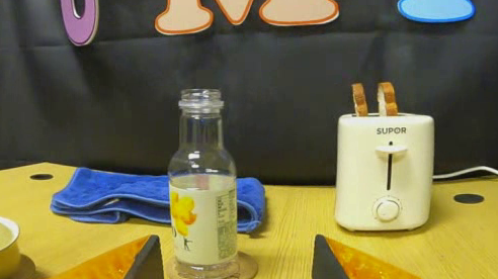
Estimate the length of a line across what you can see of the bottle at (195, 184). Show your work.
Physical span ~ 5.6 cm
Edges: (169, 186), (235, 183)
Apparent span = sqrt((235 - 169)**2 + (186 - 183)**2) = 66 px
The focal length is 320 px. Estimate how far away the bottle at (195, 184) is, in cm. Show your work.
Depth = focal length * physical span / apparent span = 320 * 5.6 / 66 = 27.2 cm
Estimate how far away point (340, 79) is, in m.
0.580
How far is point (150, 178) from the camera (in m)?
0.557
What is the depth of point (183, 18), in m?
0.635
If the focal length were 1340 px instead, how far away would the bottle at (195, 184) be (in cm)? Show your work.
Depth = focal length * physical span / apparent span = 1340 * 5.6 / 66 = 113.7 cm
